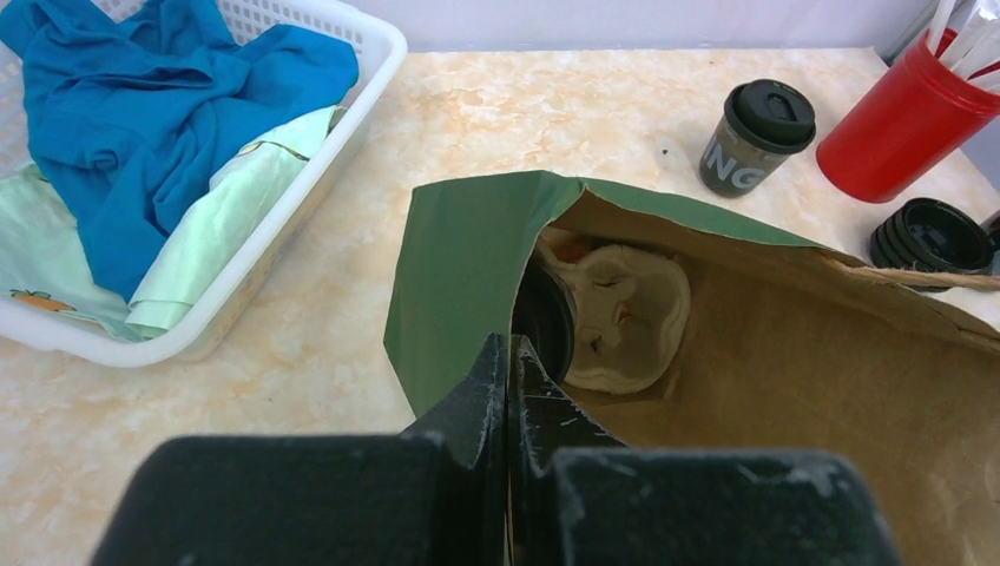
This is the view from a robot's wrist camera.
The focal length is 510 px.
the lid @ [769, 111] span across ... 8.6 cm
